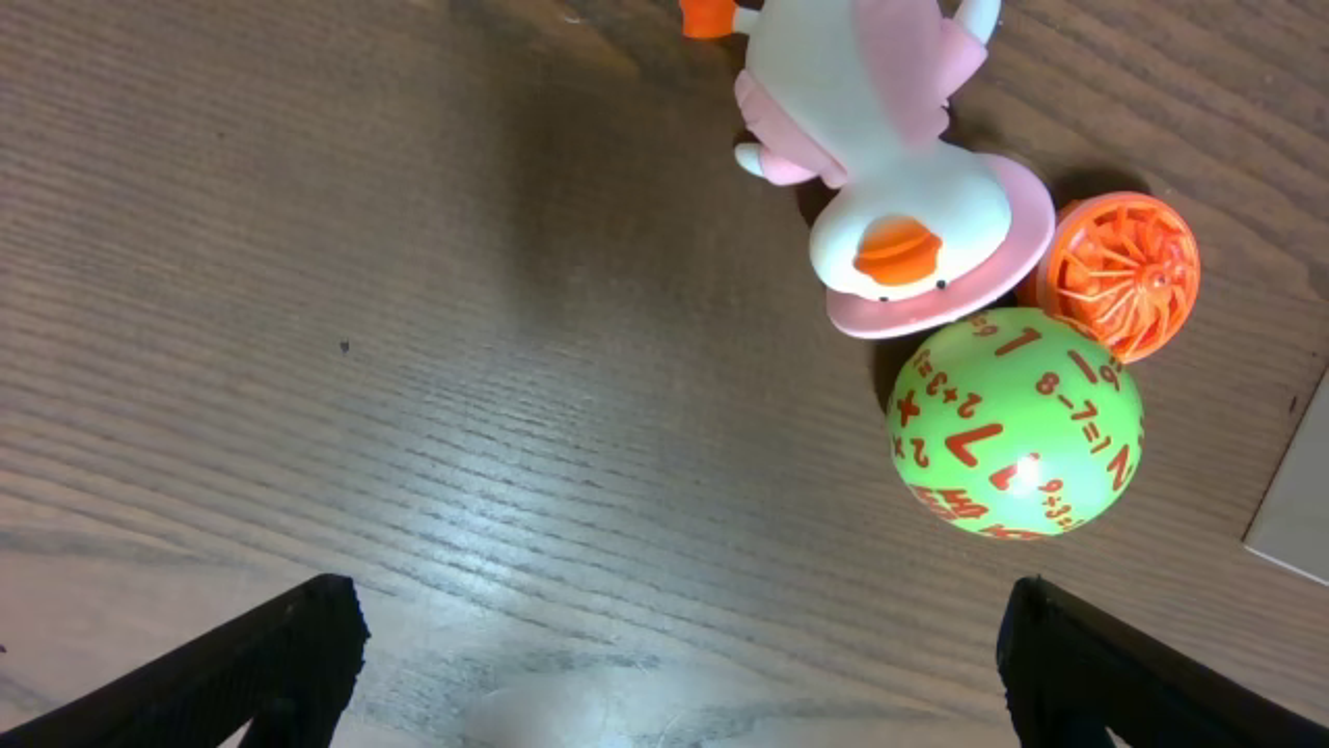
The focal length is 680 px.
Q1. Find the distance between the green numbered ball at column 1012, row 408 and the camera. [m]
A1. Around 0.166 m.

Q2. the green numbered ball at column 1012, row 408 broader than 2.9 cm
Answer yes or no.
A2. Yes.

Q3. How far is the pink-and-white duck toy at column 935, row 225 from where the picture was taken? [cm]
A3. Around 16.7 cm.

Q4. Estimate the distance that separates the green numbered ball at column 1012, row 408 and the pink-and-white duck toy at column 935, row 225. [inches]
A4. Just about 1.9 in.

